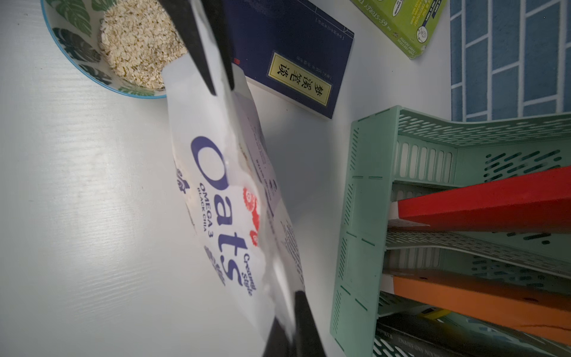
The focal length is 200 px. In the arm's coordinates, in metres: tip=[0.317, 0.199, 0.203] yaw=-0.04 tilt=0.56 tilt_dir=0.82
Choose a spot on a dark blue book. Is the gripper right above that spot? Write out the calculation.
Dark blue book: at (293, 46)
Spot straight below the gripper: (236, 217)
Offset right in the picture ≈ 0.079 m
Offset up in the picture ≈ 0.224 m
Picture right, in the arm's axes = (cos(yaw), sin(yaw)) = (cos(-0.04), sin(-0.04)) = (0.999, -0.040)
Picture up, in the arm's axes = (-sin(yaw), cos(yaw)) = (0.040, 0.999)
Move = offset right × picture right + offset up × picture up = 0.079 × (0.999, -0.040) + 0.224 × (0.040, 0.999) = (0.088, 0.221) m
Target = tip + move = (0.317, 0.199) + (0.088, 0.221) = (0.405, 0.420) m
Distance to move = √(0.088² + 0.221²) = 0.238 m
Lined up (within 0.02 m)? 0.238 ≥ 0.02, so no
